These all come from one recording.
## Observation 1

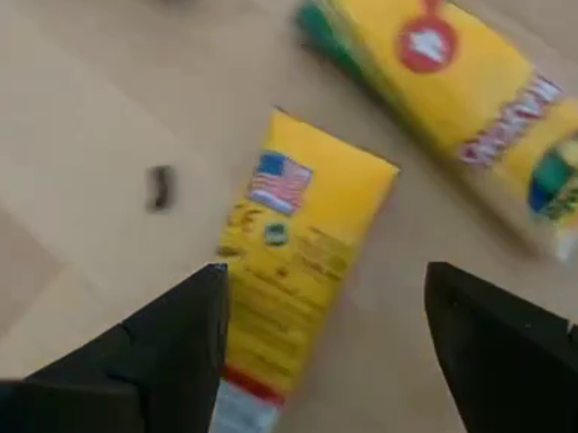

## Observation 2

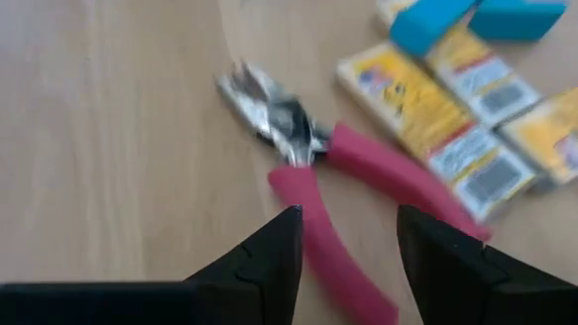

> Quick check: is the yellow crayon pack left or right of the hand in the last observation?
right
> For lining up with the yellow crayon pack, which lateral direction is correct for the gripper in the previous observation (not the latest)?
right
